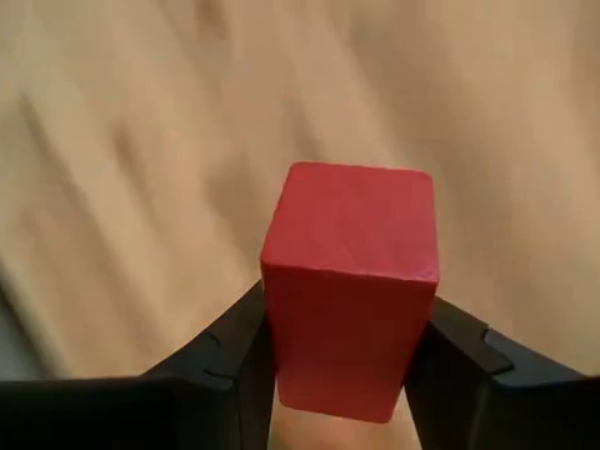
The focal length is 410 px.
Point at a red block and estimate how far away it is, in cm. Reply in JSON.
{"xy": [349, 251], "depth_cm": 7.0}
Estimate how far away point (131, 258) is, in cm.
30.5
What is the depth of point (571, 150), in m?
0.26
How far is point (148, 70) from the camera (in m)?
0.29
